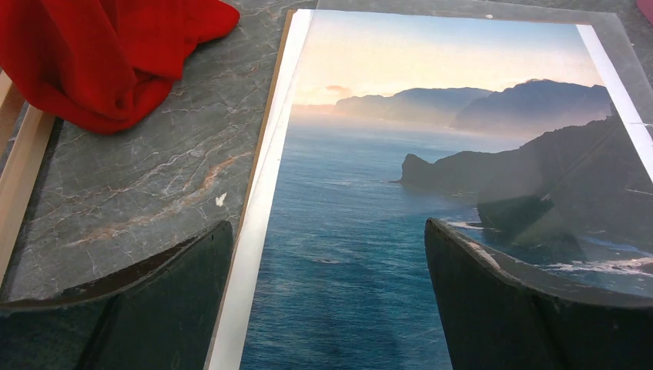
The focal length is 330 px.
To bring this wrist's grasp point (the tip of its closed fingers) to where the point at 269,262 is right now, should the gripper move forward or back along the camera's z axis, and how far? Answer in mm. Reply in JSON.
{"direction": "forward", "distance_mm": 56}

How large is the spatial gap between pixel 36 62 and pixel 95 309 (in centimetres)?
19.6

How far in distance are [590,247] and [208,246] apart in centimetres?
22.8

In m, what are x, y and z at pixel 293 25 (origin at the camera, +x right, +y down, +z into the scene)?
(-0.038, -0.160, 0.330)

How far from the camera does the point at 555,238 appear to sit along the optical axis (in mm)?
213

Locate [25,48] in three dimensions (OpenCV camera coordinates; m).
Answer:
(-0.163, -0.074, 0.176)

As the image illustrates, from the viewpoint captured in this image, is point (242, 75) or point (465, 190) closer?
point (465, 190)

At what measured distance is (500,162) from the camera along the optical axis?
0.245 m

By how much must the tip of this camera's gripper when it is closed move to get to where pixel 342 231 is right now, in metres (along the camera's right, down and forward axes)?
(0.009, 0.011, 0.067)

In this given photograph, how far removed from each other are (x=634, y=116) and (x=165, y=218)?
0.369m

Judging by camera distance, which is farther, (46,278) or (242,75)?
(242,75)

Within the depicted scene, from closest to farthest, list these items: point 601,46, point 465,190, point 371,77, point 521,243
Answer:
point 521,243 < point 465,190 < point 371,77 < point 601,46

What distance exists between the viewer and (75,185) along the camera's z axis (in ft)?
0.777

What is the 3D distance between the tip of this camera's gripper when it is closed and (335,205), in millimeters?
78

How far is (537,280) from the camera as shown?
0.080 m

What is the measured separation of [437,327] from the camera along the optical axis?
0.610 ft

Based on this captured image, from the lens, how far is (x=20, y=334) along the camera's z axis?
0.048 metres

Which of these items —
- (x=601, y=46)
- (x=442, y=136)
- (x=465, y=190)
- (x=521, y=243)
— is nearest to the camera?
(x=521, y=243)

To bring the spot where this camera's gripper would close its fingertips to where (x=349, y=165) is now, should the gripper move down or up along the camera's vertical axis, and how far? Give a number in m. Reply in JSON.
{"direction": "up", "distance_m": 0.034}

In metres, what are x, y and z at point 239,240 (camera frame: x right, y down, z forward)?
(-0.060, 0.035, 0.214)

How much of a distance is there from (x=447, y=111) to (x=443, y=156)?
4.7 centimetres

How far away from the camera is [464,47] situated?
313 mm

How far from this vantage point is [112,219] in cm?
22.4

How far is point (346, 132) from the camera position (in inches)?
10.24

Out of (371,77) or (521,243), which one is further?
(371,77)

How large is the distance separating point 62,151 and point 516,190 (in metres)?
0.338

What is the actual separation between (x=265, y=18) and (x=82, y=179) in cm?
22.7
